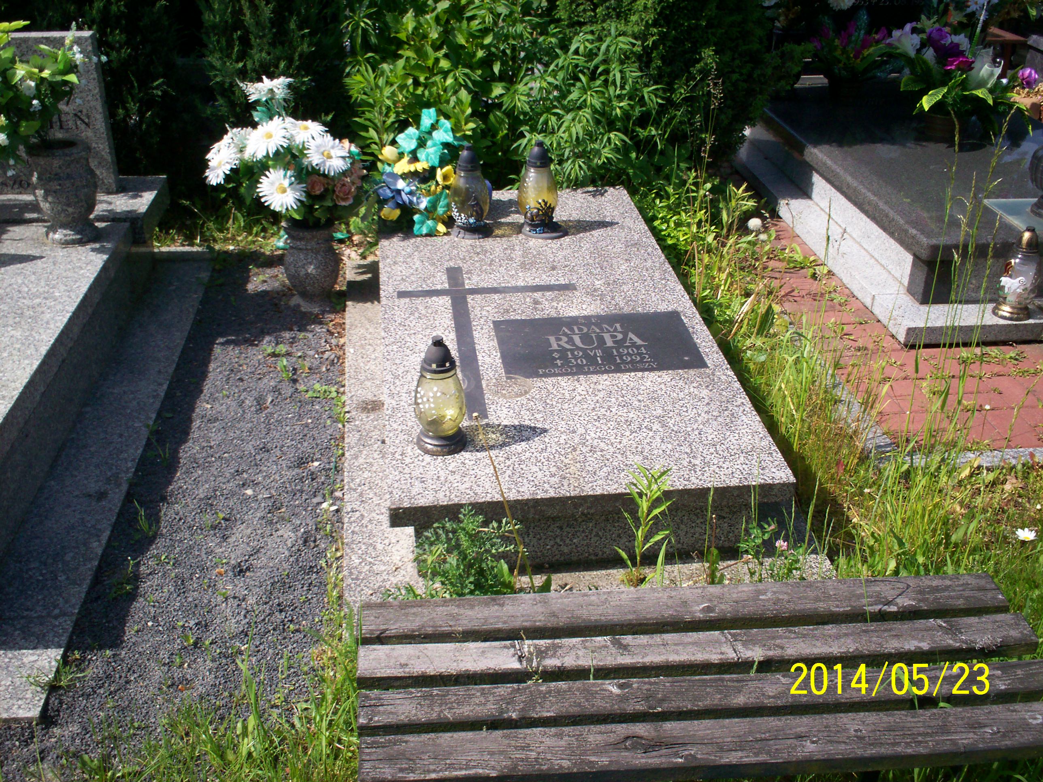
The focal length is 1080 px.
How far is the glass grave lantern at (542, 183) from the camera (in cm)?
316.8
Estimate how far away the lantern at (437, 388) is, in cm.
221.7
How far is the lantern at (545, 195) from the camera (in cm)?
316.8
